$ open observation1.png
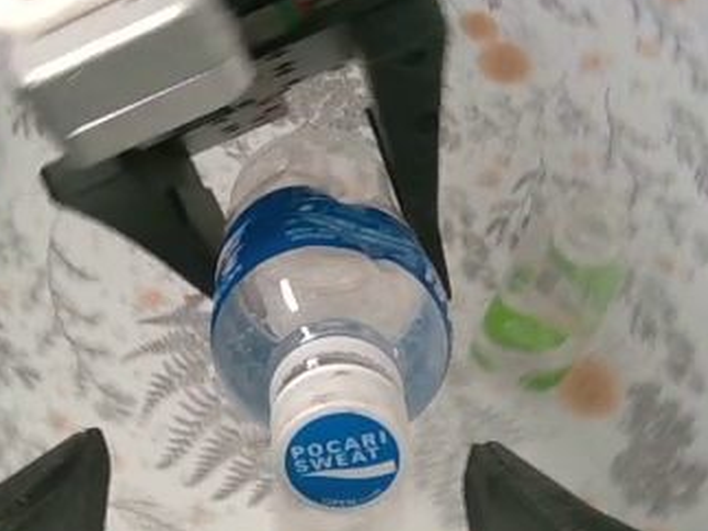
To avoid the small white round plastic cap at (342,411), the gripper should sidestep left.
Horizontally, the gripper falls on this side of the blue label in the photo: left
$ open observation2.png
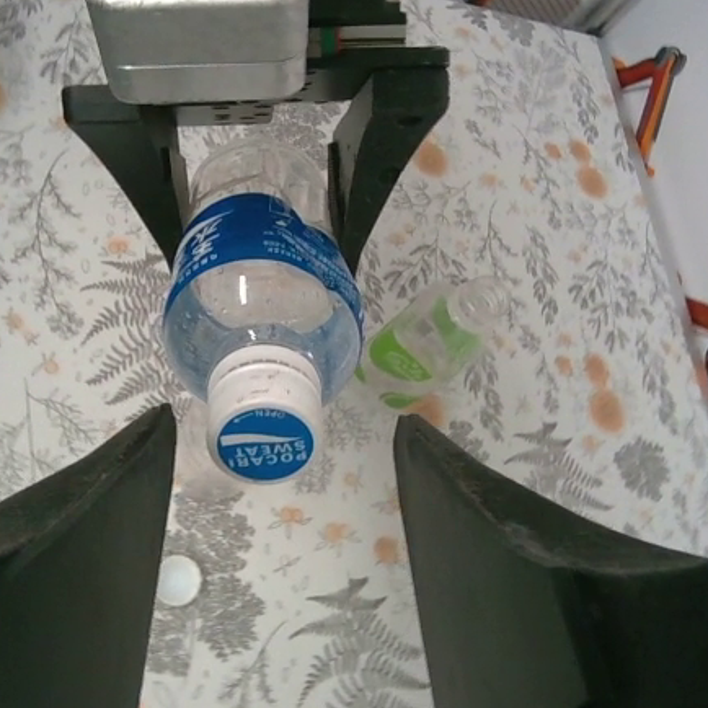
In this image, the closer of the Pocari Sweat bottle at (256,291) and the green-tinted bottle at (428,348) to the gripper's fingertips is the Pocari Sweat bottle.
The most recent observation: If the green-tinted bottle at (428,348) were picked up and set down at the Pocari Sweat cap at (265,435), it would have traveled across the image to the left.
